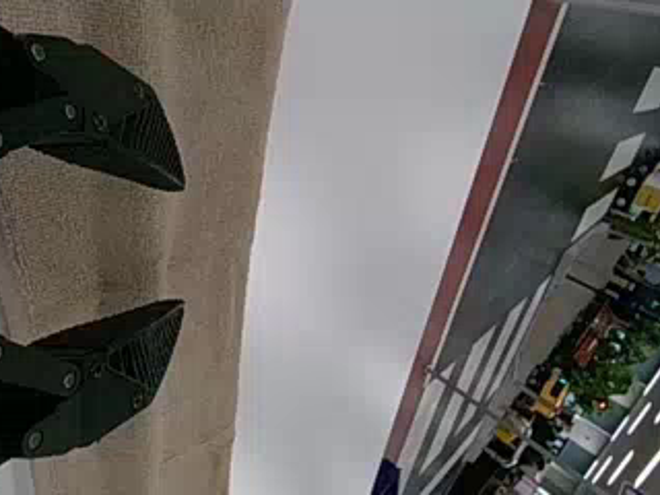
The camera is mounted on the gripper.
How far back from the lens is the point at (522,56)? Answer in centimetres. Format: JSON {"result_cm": 249.8}
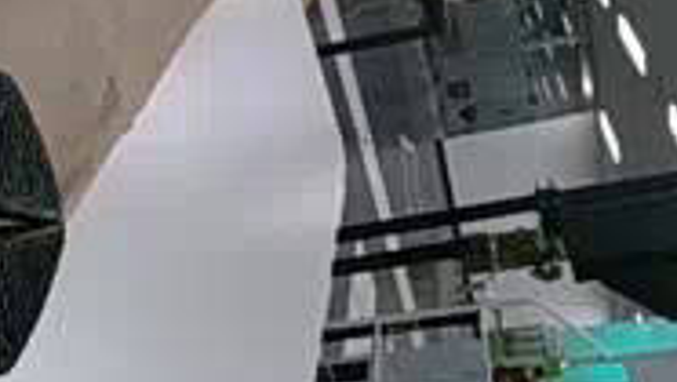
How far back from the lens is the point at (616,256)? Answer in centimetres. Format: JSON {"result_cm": 223.5}
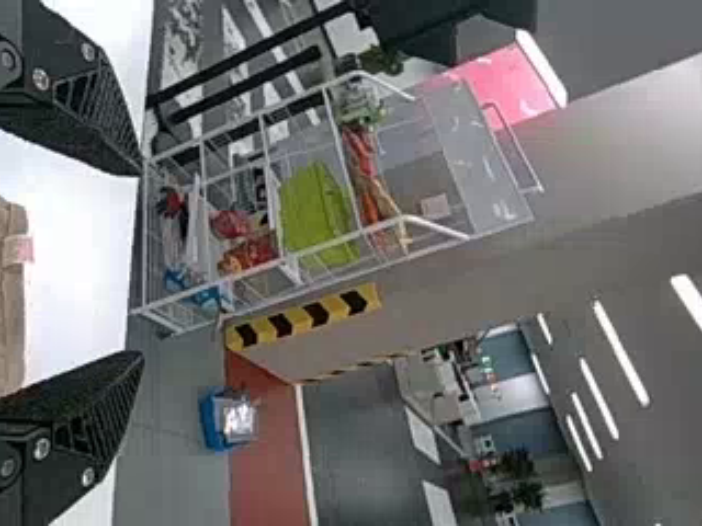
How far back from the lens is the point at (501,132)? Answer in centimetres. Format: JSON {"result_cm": 228.7}
